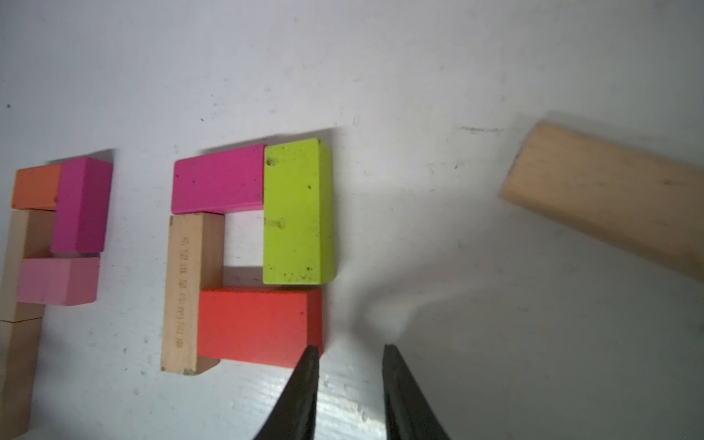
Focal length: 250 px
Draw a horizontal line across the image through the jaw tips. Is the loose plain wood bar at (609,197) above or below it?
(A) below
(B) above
B
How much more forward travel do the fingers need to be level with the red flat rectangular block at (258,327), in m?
0.016 m
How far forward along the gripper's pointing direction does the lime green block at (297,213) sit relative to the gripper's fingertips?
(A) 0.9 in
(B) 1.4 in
B
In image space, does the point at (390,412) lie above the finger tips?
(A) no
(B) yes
A
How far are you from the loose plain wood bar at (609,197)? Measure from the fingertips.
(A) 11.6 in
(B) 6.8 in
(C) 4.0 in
C
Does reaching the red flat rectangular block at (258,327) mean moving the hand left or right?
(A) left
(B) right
A
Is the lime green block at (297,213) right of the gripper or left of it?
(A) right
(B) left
B
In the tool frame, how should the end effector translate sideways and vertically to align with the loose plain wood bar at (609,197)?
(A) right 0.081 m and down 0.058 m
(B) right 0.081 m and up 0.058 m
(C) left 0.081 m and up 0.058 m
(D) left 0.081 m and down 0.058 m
B
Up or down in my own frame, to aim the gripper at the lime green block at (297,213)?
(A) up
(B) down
A
